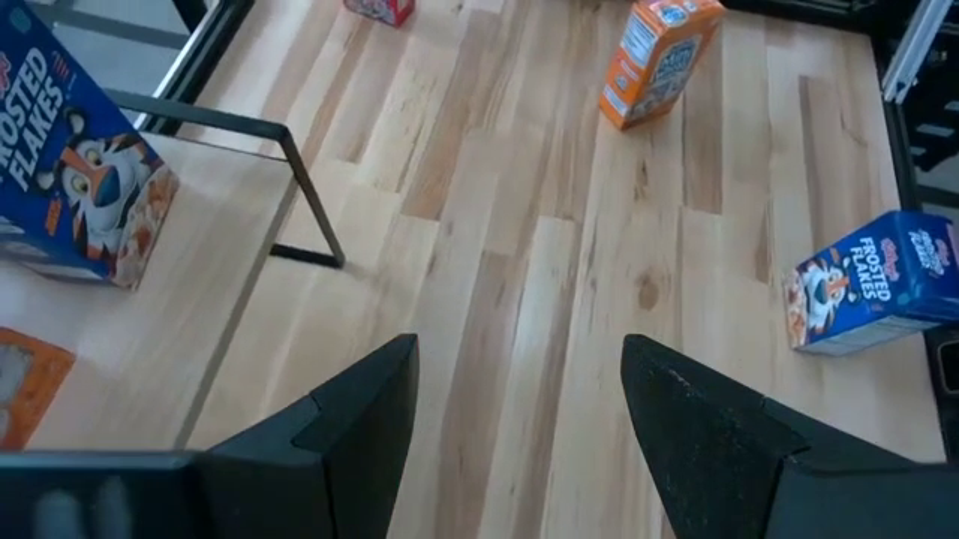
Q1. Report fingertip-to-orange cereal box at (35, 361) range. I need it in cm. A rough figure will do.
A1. 24 cm.

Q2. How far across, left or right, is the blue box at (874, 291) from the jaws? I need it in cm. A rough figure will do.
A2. From here, 27 cm right.

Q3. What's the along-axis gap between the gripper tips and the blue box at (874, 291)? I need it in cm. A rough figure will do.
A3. The blue box at (874, 291): 22 cm.

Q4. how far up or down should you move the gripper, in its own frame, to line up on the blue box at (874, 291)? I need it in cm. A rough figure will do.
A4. You'd move 7 cm down.

